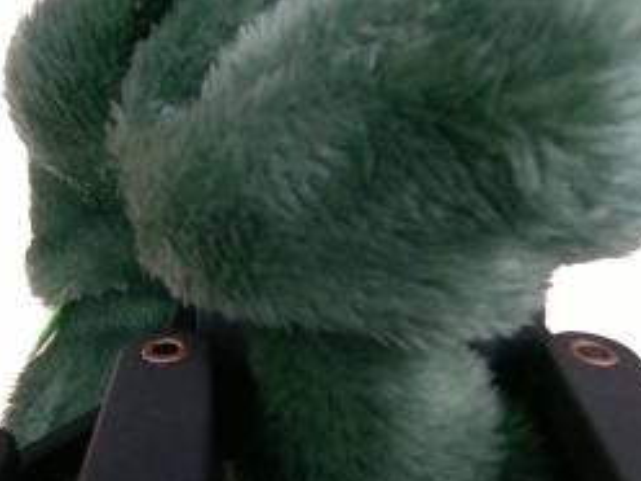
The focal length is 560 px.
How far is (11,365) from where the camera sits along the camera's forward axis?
191mm

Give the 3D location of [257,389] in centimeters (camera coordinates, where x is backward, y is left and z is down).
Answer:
(-7.3, 0.8, 1.9)

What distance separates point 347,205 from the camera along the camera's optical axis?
6.2cm

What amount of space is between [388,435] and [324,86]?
40 millimetres

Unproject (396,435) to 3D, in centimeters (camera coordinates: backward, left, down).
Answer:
(-6.4, -0.8, 2.2)

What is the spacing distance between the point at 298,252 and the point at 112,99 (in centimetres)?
4.1

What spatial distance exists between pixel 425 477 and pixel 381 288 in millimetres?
21

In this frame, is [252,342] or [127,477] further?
[252,342]

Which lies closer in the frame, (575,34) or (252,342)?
(575,34)

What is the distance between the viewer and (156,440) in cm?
5.8

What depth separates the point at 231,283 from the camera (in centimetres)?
7.0

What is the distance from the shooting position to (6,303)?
0.195 m

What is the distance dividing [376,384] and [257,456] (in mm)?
19

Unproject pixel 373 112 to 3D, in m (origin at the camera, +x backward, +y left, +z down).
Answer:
(-0.060, -0.006, -0.014)

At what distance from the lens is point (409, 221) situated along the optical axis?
6.1 cm

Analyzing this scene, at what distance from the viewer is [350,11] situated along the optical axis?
0.203ft

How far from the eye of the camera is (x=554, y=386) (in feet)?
0.232

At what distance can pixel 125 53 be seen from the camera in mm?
81

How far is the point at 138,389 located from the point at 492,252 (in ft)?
0.144

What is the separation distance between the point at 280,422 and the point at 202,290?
0.019 metres
